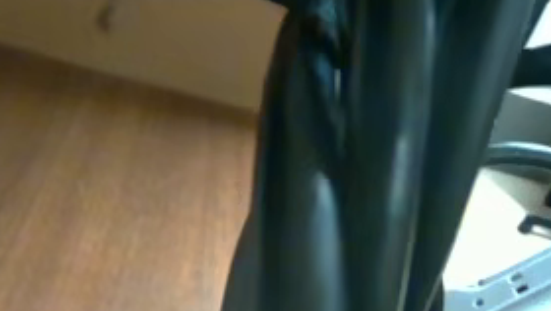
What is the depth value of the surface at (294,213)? It's about 7.0 centimeters away.
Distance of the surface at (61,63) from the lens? I'd estimate 91.2 centimeters.
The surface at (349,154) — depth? It's roughly 7.2 centimeters from the lens.
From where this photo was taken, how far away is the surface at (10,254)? Close to 60.5 centimeters.
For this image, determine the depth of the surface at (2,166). It's 70.1 centimeters away.
